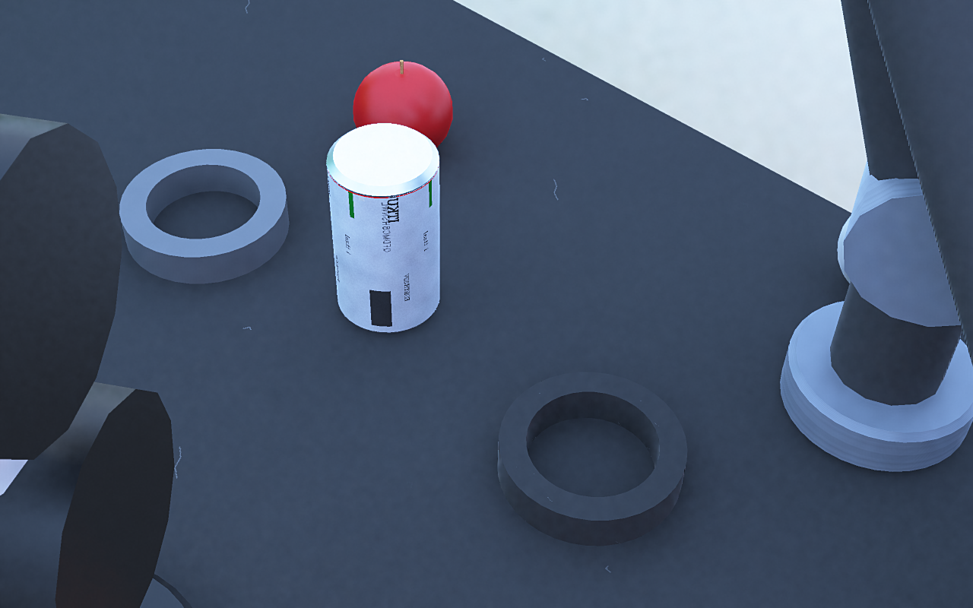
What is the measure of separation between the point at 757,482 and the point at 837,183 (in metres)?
0.697

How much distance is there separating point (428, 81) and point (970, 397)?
16.33 inches

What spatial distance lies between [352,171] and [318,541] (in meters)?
0.210

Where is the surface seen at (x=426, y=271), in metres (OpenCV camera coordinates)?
(-0.037, -0.020, 0.808)

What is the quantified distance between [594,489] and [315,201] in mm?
305

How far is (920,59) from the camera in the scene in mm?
559

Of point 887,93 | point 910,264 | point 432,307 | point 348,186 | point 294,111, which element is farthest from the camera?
point 294,111

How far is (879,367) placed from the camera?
74.0cm

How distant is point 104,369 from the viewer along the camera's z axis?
0.809 metres

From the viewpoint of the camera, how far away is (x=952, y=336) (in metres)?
0.723

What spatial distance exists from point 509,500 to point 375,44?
460 millimetres

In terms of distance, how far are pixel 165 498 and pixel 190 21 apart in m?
0.611

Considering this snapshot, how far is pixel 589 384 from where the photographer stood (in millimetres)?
777

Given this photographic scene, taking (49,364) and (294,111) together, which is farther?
(294,111)

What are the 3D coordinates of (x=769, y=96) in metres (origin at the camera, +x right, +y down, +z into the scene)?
(0.298, -0.218, 1.384)

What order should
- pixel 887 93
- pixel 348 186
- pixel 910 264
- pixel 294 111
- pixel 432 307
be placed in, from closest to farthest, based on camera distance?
pixel 887 93, pixel 910 264, pixel 348 186, pixel 432 307, pixel 294 111

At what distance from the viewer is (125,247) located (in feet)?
2.905

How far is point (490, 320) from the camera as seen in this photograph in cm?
84.6

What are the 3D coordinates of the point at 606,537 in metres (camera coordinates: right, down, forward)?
(0.066, 0.128, 0.721)

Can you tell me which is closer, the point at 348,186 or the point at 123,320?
the point at 348,186

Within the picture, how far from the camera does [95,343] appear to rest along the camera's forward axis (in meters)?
0.464

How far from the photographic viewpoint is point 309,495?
2.448 feet

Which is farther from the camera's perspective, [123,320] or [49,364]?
[123,320]
